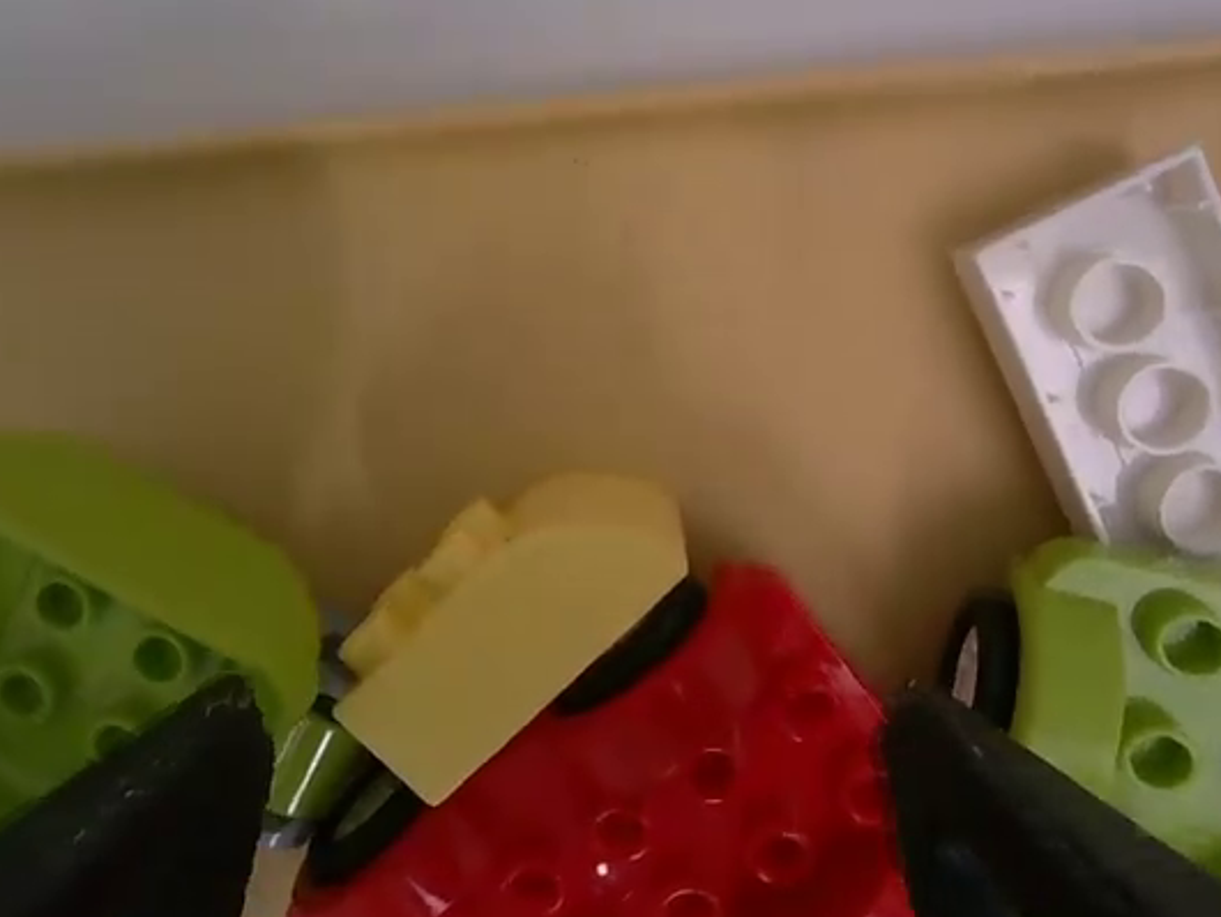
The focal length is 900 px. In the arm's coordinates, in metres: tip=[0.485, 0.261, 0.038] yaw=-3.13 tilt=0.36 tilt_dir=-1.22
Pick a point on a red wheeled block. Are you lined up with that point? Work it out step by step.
Red wheeled block: at (673, 821)
Going straight down, the gripper lands at: (592, 647)
Error right in the image ≈ 0.011 m
Error up in the image ≈ -0.026 m
Image right, in the arm's axes = (cos(yaw), sin(yaw)) = (cos(-3.13), sin(-3.13)) = (-1.000, -0.012)
Image up, in the arm's axes = (-sin(yaw), cos(yaw)) = (0.012, -1.000)
Move = error right × image right + error up × image up = 0.011 × (-1.000, -0.012) + (-0.026) × (0.012, -1.000) = (-0.011, 0.026) m
New position = tip + move = (0.485, 0.261) + (-0.011, 0.026) = (0.474, 0.287) m
Length of the move = √((-0.011)² + 0.026²) = 0.028 m
Lined up (within 0.02 m)? 0.028 ≥ 0.02, so no
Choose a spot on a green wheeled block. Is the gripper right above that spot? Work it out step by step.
Green wheeled block: at (1169, 696)
Going straight down, the gripper lands at: (592, 647)
Error right in the image ≈ 0.074 m
Error up in the image ≈ -0.007 m
Image right, in the arm's axes = (cos(yaw), sin(yaw)) = (cos(-3.13), sin(-3.13)) = (-1.000, -0.012)
Image up, in the arm's axes = (-sin(yaw), cos(yaw)) = (0.012, -1.000)
Move = error right × image right + error up × image up = 0.074 × (-1.000, -0.012) + (-0.007) × (0.012, -1.000) = (-0.074, 0.006) m
New position = tip + move = (0.485, 0.261) + (-0.074, 0.006) = (0.411, 0.267) m
Length of the move = √((-0.074)² + 0.006²) = 0.074 m
Lined up (within 0.02 m)? 0.074 ≥ 0.02, so no
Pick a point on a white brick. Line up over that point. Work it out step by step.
White brick: at (1146, 360)
Going straight down, the gripper lands at: (592, 647)
Error right in the image ≈ 0.074 m
Error up in the image ≈ 0.036 m
Image right, in the arm's axes = (cos(yaw), sin(yaw)) = (cos(-3.13), sin(-3.13)) = (-1.000, -0.012)
Image up, in the arm's axes = (-sin(yaw), cos(yaw)) = (0.012, -1.000)
Move = error right × image right + error up × image up = 0.074 × (-1.000, -0.012) + 0.036 × (0.012, -1.000) = (-0.074, -0.037) m
New position = tip + move = (0.485, 0.261) + (-0.074, -0.037) = (0.411, 0.224) m
Length of the move = √((-0.074)² + (-0.037)²) = 0.083 m
Lined up already (within 0.02 m)? 0.083 ≥ 0.02, so no
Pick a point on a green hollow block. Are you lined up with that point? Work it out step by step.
Green hollow block: at (88, 627)
Going straight down, the gripper lands at: (592, 647)
Error right in the image ≈ -0.066 m
Error up in the image ≈ 0.002 m
Image right, in the arm's axes = (cos(yaw), sin(yaw)) = (cos(-3.13), sin(-3.13)) = (-1.000, -0.012)
Image up, in the arm's axes = (-sin(yaw), cos(yaw)) = (0.012, -1.000)
Move = error right × image right + error up × image up = -0.066 × (-1.000, -0.012) + 0.002 × (0.012, -1.000) = (0.066, -0.001) m
New position = tip + move = (0.485, 0.261) + (0.066, -0.001) = (0.551, 0.260) m
Length of the move = √(0.066² + (-0.001)²) = 0.066 m
Lined up (within 0.02 m)? 0.066 ≥ 0.02, so no
